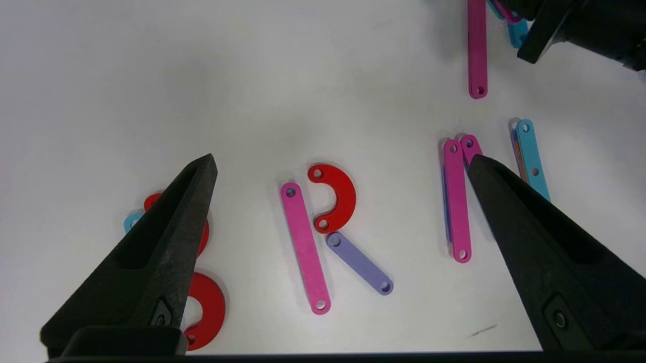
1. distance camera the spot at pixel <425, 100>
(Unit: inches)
Around 13.7 in.
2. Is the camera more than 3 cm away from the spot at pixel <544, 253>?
Yes.
